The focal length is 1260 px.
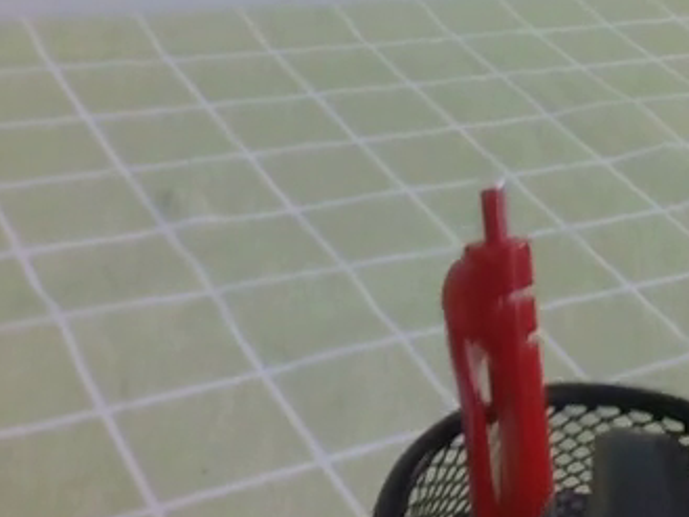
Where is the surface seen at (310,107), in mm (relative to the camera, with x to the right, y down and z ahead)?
(-14, -62, 521)

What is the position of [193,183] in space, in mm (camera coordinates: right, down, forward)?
(-54, -27, 461)

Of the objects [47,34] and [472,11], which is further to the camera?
[472,11]

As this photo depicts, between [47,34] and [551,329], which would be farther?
[47,34]

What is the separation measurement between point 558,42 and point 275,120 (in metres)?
0.17

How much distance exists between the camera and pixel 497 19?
2.053 ft

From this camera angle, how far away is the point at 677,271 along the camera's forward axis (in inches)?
17.91

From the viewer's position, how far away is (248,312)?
1.318 feet

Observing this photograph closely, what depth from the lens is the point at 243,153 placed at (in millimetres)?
483

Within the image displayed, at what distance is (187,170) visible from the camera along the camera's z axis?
18.41 inches

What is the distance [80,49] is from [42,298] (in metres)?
0.17

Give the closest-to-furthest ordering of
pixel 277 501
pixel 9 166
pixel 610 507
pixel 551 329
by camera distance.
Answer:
pixel 610 507
pixel 277 501
pixel 551 329
pixel 9 166

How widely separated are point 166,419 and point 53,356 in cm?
4.1

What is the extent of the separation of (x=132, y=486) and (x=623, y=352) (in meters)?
0.17

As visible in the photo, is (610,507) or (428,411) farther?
(428,411)

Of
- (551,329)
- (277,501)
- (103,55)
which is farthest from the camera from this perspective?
(103,55)

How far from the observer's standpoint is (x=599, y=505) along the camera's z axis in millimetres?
94

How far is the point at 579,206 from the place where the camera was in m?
0.48

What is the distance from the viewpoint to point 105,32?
1.813 feet

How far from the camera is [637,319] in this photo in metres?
0.43

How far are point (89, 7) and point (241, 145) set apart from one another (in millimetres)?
125

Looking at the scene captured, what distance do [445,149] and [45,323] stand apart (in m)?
0.19

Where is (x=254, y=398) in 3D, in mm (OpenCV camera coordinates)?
(-26, 40, 368)
